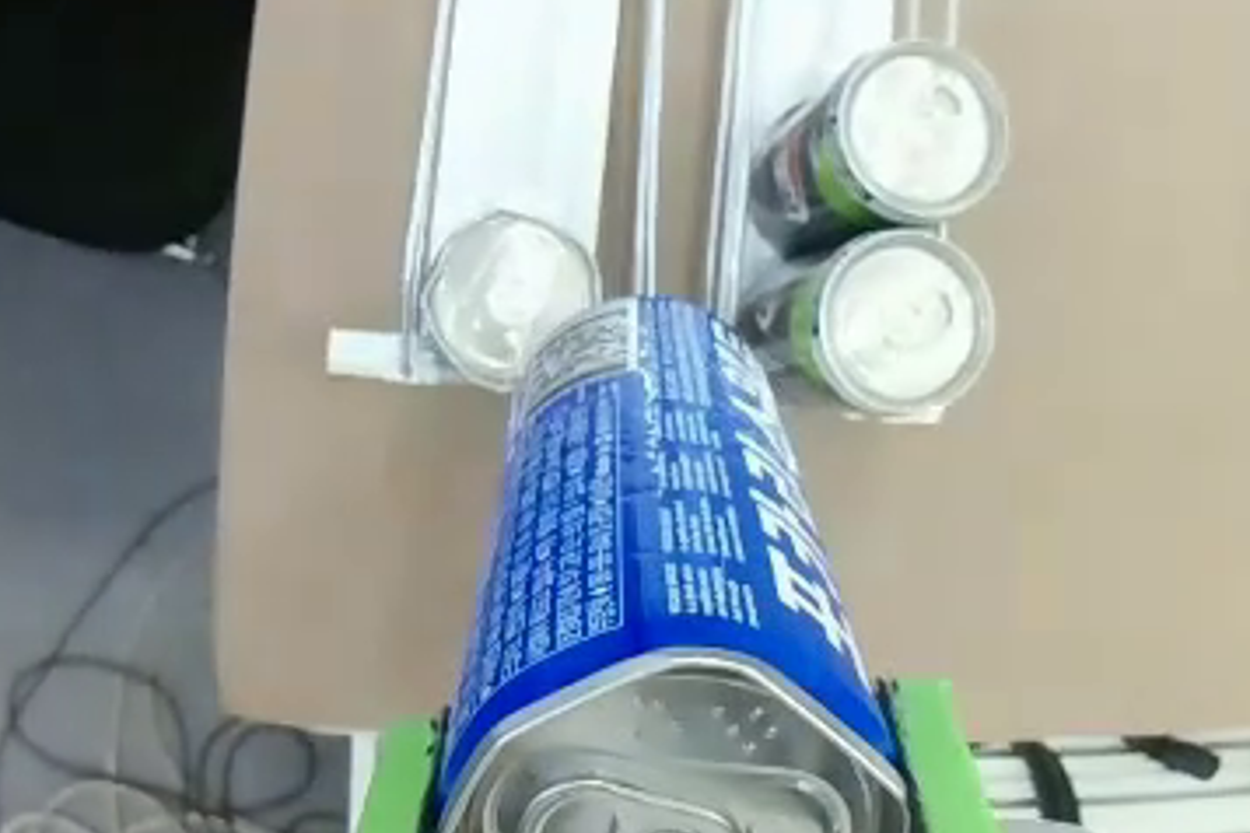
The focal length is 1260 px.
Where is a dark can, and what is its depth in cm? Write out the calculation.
Pixel: (901, 141)
Edges: (838, 78), (911, 225)
Apparent span = √((911 - 838)² + (225 - 78)²) = 164 px
Real span ≈ 4.9 cm
Distance from the camera = focal length · real span / apparent span = 1260 · 4.9 / 164 = 37.6 cm
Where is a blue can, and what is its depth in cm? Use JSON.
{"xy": [674, 820], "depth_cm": 12.7}
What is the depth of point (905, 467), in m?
0.520
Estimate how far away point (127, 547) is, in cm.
137.0
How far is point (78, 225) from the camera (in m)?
0.975
